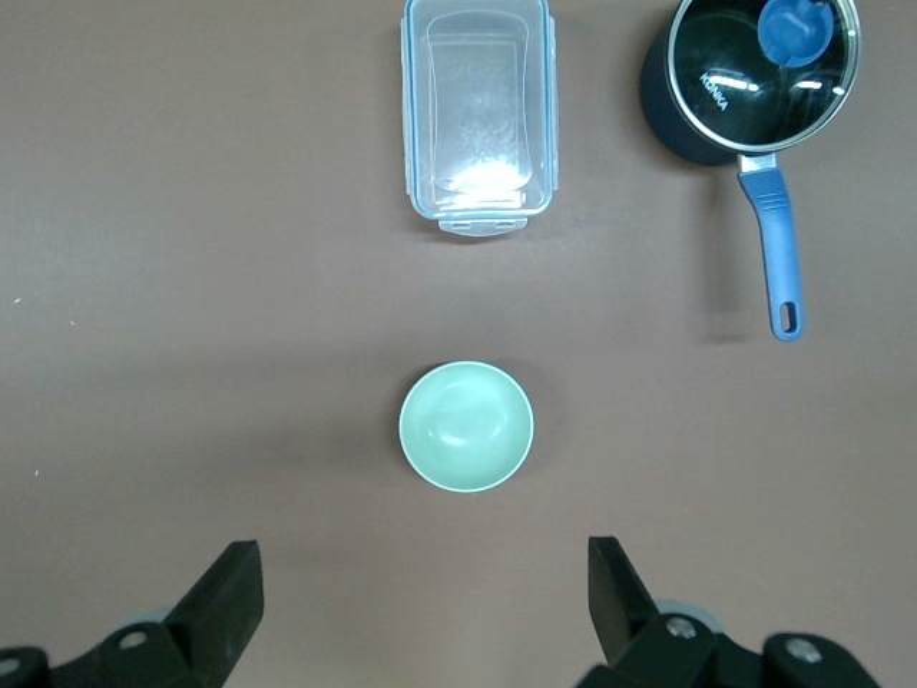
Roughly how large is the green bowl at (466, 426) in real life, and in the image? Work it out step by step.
Actual span ~ 13.6 cm
Edges: (400, 427), (533, 427)
Span in the image = 533 - 400 = 133 px
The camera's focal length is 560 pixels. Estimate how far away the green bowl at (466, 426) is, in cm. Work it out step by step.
Depth = focal length * actual span / span in the image = 560 * 13.6 / 133 = 57.3 cm
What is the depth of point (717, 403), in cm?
60.8
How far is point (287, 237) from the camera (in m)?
0.574
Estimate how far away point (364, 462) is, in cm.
60.5
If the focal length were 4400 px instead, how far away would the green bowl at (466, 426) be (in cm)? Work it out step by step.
Depth = focal length * actual span / span in the image = 4400 * 13.6 / 133 = 449.9 cm
